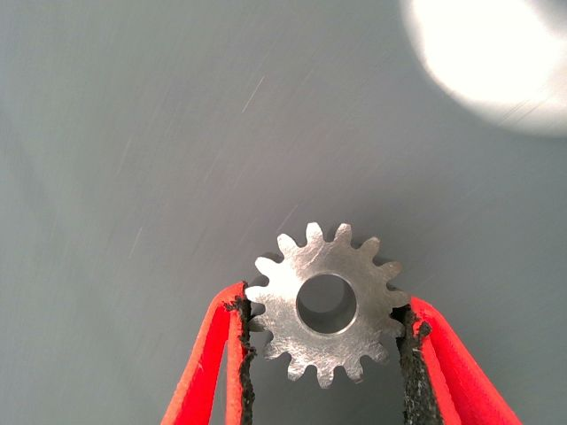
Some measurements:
Q: I'd like the distance from the camera to the point at (376,397).
A: 0.148 m.
Q: The point at (367,281) vs the point at (360,51): is the first one nearer the camera? Write 1 for yes and 0 for no.
A: 1
Q: how far away is the point at (147,310) from the camera in this shot
A: 0.150 m.
Q: What is the Euclidean distance between the point at (305,392) and the point at (367,281)?
A: 0.089 m.
Q: From the camera, how far is the point at (451,179)?
A: 0.154 m.
